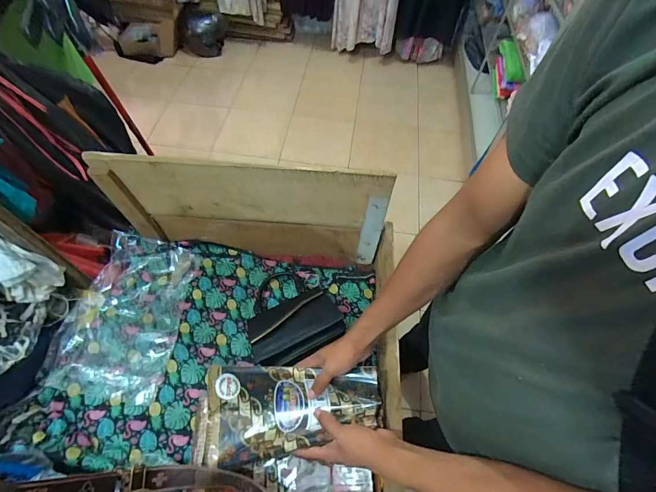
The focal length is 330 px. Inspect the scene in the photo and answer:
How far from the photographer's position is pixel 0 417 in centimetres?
61.5

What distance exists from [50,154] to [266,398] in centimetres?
76.4

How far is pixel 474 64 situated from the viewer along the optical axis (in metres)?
2.07

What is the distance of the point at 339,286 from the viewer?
0.82 m

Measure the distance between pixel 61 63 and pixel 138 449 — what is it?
0.98 meters

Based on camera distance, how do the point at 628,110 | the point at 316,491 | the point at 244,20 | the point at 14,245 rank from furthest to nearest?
1. the point at 244,20
2. the point at 14,245
3. the point at 316,491
4. the point at 628,110

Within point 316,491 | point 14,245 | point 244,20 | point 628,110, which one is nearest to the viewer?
point 628,110

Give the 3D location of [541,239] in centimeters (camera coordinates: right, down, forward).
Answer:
(17.5, -0.5, 27.1)

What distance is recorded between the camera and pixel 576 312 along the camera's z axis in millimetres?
229

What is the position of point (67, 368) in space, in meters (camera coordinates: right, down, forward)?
(-0.540, 0.254, 0.686)

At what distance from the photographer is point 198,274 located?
2.736ft

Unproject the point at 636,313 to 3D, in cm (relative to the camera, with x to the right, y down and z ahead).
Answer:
(18.2, 4.0, 19.5)

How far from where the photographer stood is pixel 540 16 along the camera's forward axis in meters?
1.51

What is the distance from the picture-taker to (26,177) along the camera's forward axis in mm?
789

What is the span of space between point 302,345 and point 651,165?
1.956 ft

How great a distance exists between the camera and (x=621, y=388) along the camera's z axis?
0.727 ft

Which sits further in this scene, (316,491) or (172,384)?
(172,384)

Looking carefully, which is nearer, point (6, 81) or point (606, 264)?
point (606, 264)

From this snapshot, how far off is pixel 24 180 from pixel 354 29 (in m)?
2.43

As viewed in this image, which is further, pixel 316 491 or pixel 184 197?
pixel 184 197

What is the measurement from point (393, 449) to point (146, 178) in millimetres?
652

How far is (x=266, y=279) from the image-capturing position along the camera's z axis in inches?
32.83

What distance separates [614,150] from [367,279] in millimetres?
653
